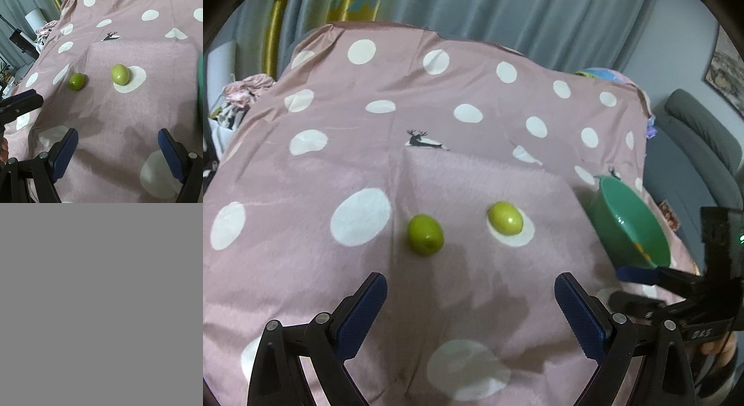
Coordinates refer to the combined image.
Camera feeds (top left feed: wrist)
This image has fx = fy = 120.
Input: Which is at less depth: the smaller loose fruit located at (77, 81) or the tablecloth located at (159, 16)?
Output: smaller loose fruit
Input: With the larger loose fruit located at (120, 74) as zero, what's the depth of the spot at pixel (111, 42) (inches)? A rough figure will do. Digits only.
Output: 3
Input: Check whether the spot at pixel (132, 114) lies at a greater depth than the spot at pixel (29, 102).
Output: yes
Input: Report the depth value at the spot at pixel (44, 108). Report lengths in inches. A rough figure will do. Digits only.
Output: 10
